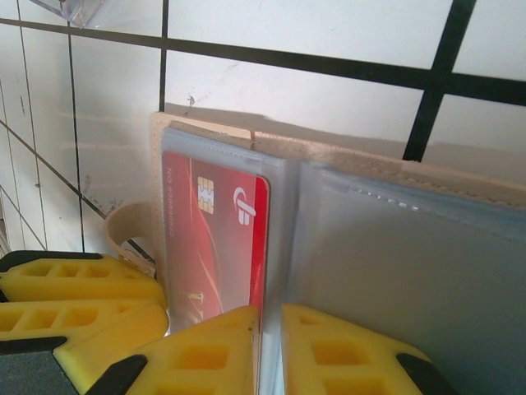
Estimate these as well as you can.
- Please say if the red card is on the left or right of the tool.
- Left.
- Along the approach vector, what's the offset from the TCP to the red card?
- About 2 cm.
- In the camera's picture, would you move the gripper up or down to point at the red card?
- Up.
